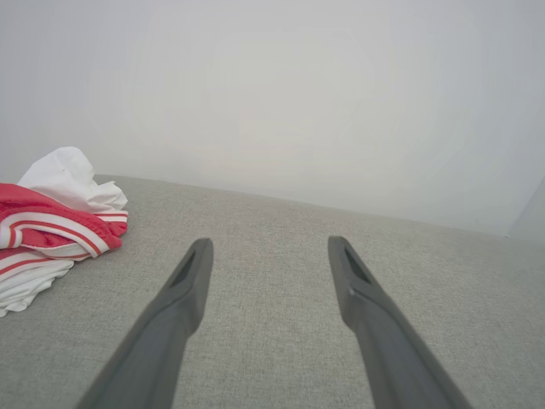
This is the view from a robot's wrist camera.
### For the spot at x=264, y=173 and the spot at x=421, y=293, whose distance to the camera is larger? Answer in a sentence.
Of the two, the spot at x=264, y=173 and the spot at x=421, y=293, the farther is the spot at x=264, y=173.

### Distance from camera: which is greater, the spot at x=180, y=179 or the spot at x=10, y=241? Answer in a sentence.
Comparing how far the spot at x=180, y=179 and the spot at x=10, y=241 are from the camera, the farther is the spot at x=180, y=179.

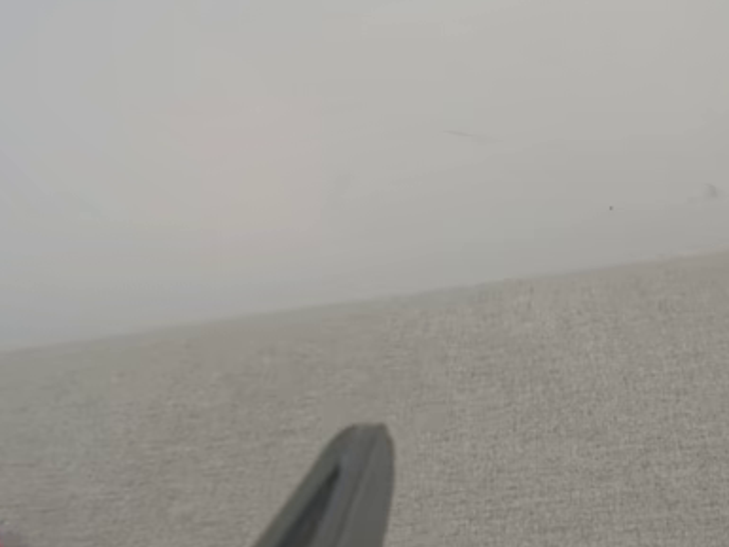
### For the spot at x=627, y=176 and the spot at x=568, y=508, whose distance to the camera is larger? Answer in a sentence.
Of the two, the spot at x=627, y=176 and the spot at x=568, y=508, the farther is the spot at x=627, y=176.

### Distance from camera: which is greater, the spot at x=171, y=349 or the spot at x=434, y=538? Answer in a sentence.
Comparing how far the spot at x=171, y=349 and the spot at x=434, y=538 are from the camera, the farther is the spot at x=171, y=349.

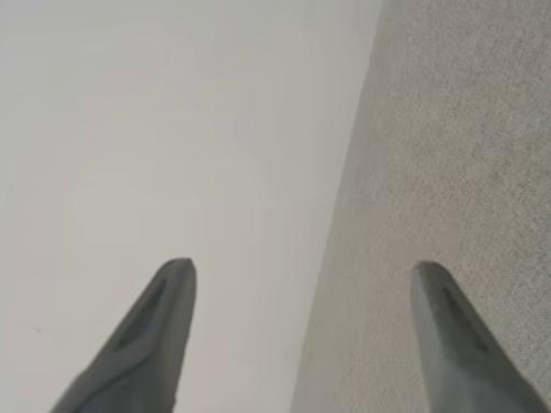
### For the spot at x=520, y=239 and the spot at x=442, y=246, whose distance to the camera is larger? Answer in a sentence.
Of the two, the spot at x=520, y=239 and the spot at x=442, y=246, the farther is the spot at x=442, y=246.

